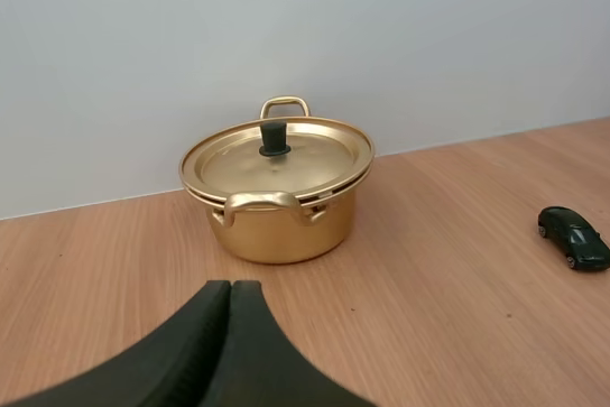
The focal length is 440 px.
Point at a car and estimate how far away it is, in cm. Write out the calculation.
Pixel: (562, 224)
Endpoints: (546, 207), (601, 269)
Span in the image = √((601 − 546)² + (269 − 207)²) = 83 px
Real span ≈ 6.6 cm
Distance from the camera = focal length × real span ÷ span in the image = 440 × 6.6 ÷ 83 = 35.0 cm
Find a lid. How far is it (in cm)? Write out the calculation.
Pixel: (306, 156)
Endpoints: (189, 152), (371, 145)
Span in the image = √((371 − 189)² + (152 − 145)²) = 182 px
Real span ≈ 16.6 cm
Distance from the camera = focal length × real span ÷ span in the image = 440 × 16.6 ÷ 182 = 40.1 cm
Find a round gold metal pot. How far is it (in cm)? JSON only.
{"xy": [280, 206], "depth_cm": 31.7}
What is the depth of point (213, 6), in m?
0.420
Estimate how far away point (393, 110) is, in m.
0.509
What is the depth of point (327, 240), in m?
0.360
